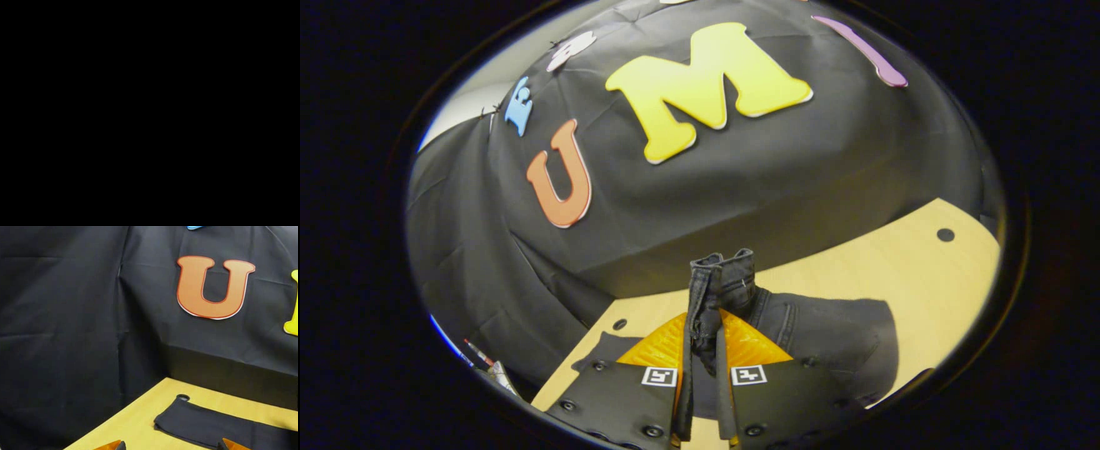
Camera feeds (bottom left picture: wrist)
* **the spot at column 175, row 259 depth from viewpoint (millimetres):** 774
* **the spot at column 250, row 259 distance from lens (millimetres):** 609
* **depth to the spot at column 89, row 254 (millimetres):** 719
